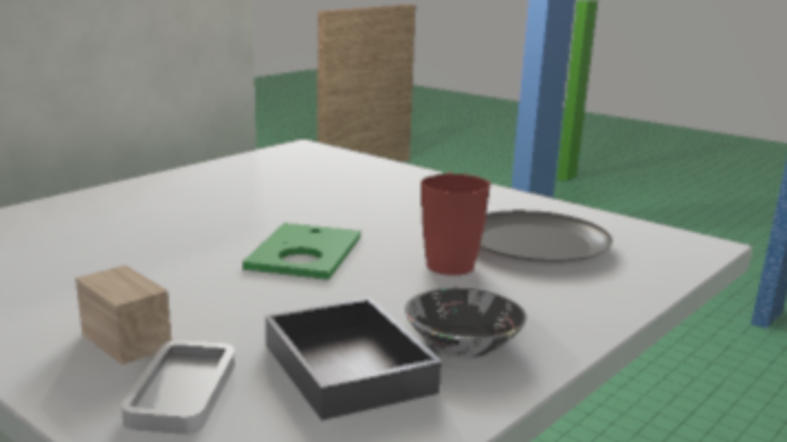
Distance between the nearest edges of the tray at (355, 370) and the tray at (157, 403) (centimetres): 3.3
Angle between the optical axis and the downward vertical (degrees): 71
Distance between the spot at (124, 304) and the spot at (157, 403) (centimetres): 9.0
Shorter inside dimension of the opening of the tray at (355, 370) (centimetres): 8.8
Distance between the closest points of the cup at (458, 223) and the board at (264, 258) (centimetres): 8.1
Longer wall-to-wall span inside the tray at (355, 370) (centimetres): 11.6
